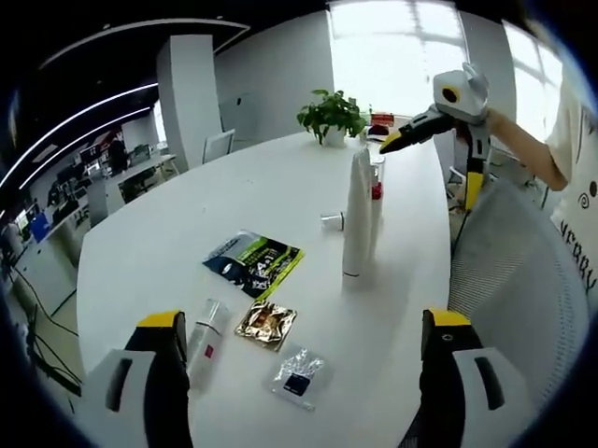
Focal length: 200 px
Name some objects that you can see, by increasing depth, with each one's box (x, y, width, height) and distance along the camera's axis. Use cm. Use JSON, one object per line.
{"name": "clear plastic packet", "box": [264, 343, 69, 68], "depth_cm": 16.5}
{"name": "white cylindrical tube", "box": [187, 299, 43, 91], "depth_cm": 17.5}
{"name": "tall white bottle", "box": [342, 147, 30, 140], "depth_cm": 20.6}
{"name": "gold foil packet", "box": [235, 301, 62, 50], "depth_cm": 22.3}
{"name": "green potted plant", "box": [297, 89, 68, 58], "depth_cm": 91.3}
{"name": "white chair", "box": [202, 129, 33, 34], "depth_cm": 121.6}

